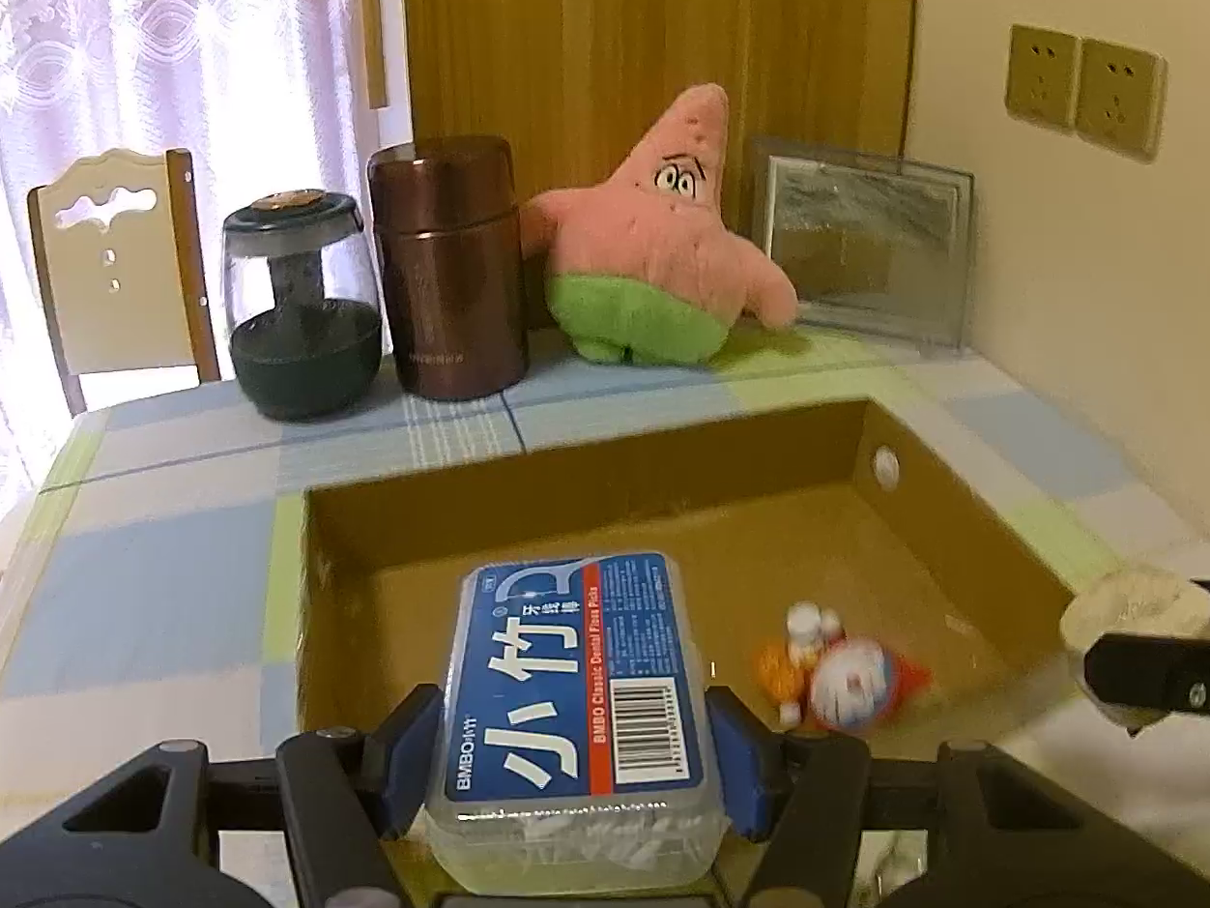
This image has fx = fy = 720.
1. Grasp planning: width of the blue label?
46 millimetres
2. Which of these is closer to the viewer: the blue label or the plush?
the blue label
3. Give me the direct distance from the brown metal flask located at column 442, row 200 to the blue label located at column 571, row 697.
436 millimetres
